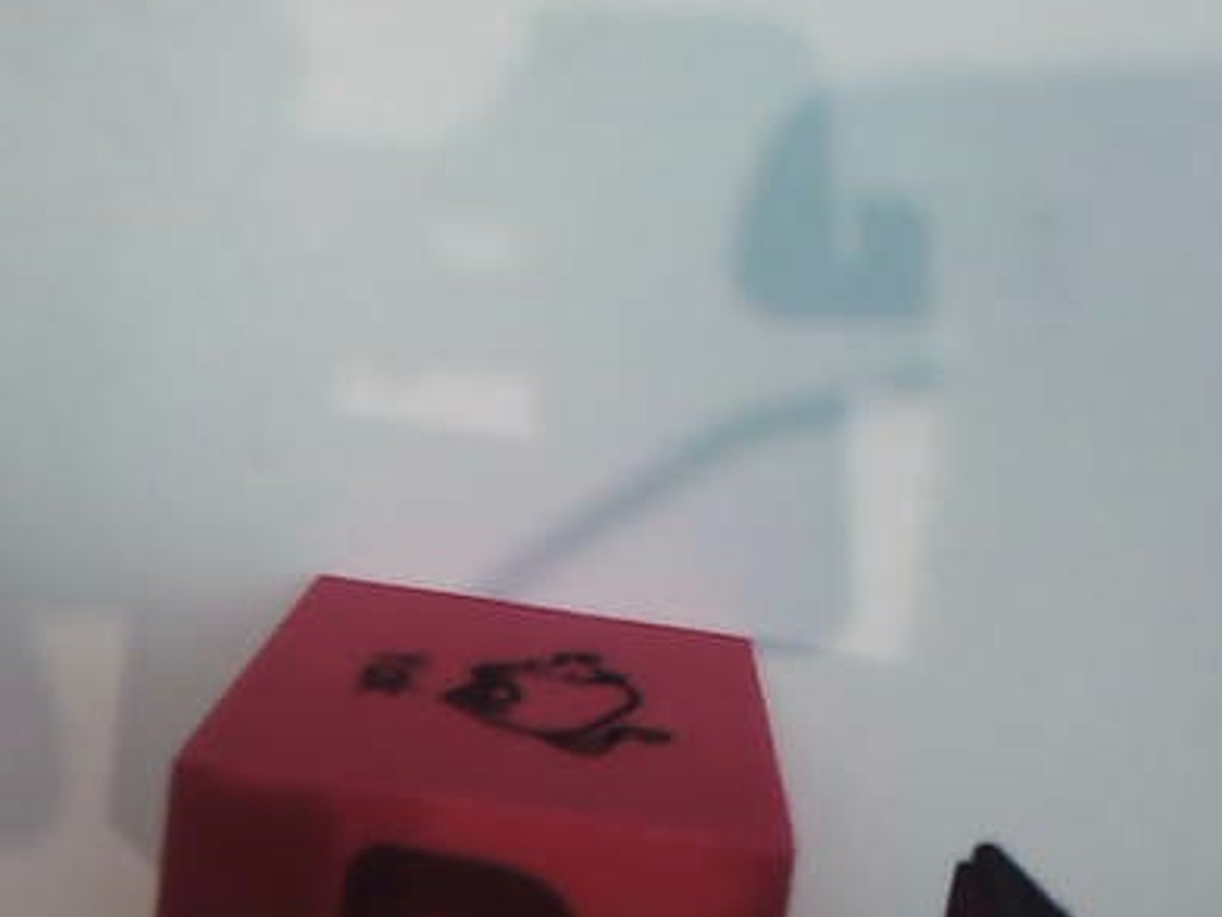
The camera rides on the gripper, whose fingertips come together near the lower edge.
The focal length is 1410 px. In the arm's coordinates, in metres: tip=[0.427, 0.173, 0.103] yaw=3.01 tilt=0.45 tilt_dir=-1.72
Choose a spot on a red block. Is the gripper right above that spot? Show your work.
Red block: pixel (469, 853)
Going straight down, the gripper lands at: (445, 826)
Error right in the image: about 0.002 m
Error up in the image: about -0.002 m
Image right, in the arm's axes = (cos(yaw), sin(yaw)) = (cos(3.01), sin(3.01)) = (-0.991, 0.131)
Image up, in the arm's axes = (-sin(yaw), cos(yaw)) = (-0.131, -0.991)
Move = error right * image right + error up * image up = 0.002 * (-0.991, 0.131) + (-0.002) * (-0.131, -0.991) = (-0.002, 0.002) m
Goal = tip + move = (0.427, 0.173) + (-0.002, 0.002) = (0.425, 0.175) m
Distance to move = sqrt((-0.002)^2 + 0.002^2) = 0.003 m
Lined up (within 0.02 m)? 0.003 < 0.02, so yes
